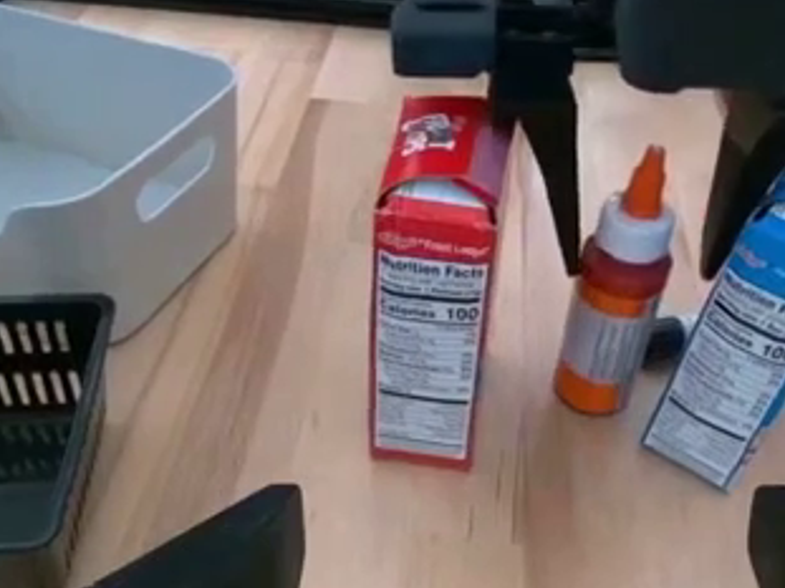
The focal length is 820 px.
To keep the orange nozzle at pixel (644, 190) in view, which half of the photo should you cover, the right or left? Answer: Left
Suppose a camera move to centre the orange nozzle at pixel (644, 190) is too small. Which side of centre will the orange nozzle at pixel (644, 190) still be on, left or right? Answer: Right
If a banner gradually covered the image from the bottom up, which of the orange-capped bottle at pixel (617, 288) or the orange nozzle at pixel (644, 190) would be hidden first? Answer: The orange-capped bottle
